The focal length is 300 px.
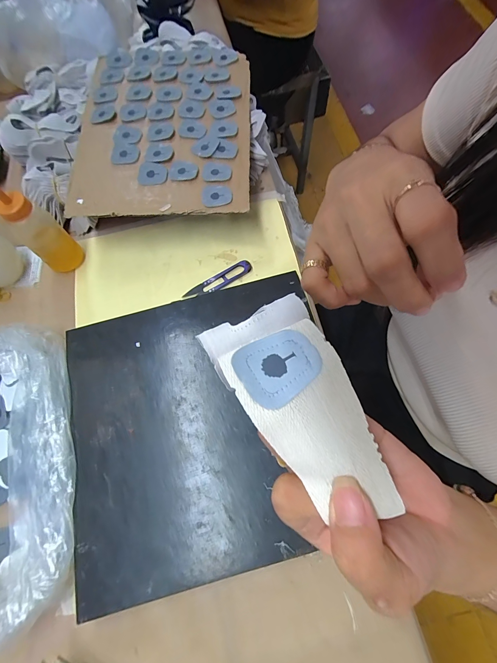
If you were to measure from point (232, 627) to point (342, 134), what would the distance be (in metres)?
2.039

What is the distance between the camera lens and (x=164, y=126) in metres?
0.423

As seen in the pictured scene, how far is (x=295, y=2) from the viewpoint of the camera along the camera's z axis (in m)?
0.759

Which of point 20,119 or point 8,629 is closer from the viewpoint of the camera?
point 8,629

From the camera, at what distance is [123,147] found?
0.412 m

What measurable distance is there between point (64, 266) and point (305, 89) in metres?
1.003

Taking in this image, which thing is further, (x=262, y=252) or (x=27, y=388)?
(x=262, y=252)

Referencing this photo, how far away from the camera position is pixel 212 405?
1.115 ft

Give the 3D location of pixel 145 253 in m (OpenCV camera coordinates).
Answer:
(-0.150, -0.113, 0.433)

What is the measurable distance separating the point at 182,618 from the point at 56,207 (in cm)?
52.8

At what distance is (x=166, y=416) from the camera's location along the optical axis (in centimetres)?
33.5

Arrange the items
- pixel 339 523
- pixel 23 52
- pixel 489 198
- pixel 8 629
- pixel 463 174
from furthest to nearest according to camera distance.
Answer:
1. pixel 23 52
2. pixel 8 629
3. pixel 463 174
4. pixel 489 198
5. pixel 339 523

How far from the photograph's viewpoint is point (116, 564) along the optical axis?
0.952 ft

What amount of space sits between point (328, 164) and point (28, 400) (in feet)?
6.057

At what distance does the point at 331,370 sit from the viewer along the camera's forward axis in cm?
14.0

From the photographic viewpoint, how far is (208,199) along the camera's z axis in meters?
0.384

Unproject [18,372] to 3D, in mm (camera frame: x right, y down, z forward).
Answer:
(-266, 47, 345)

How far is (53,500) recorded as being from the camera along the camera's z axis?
30.3cm

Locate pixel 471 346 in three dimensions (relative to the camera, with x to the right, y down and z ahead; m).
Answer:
(0.154, 0.010, 0.206)

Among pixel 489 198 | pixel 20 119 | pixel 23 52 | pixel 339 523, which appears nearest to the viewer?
pixel 339 523

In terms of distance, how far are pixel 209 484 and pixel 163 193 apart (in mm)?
357

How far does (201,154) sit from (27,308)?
0.342m

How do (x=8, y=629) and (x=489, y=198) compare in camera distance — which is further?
(x=8, y=629)
